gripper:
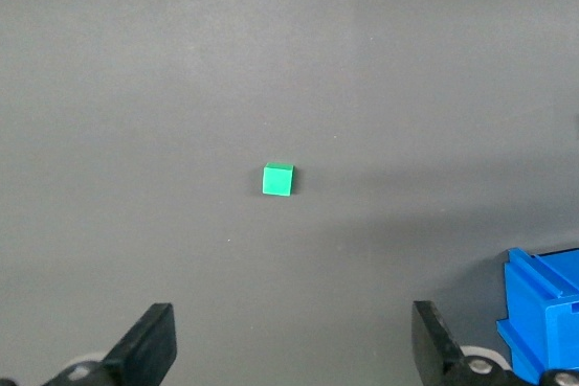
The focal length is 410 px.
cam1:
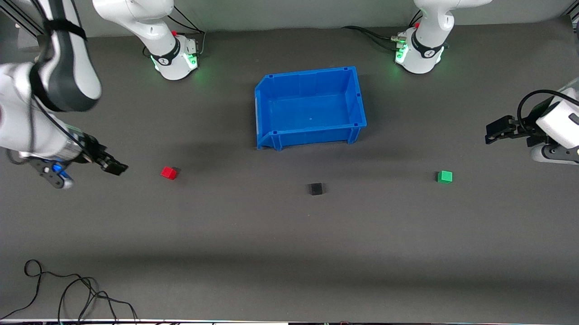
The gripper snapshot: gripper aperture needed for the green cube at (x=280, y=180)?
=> 4.2cm
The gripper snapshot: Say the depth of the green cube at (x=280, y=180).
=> 54.3cm
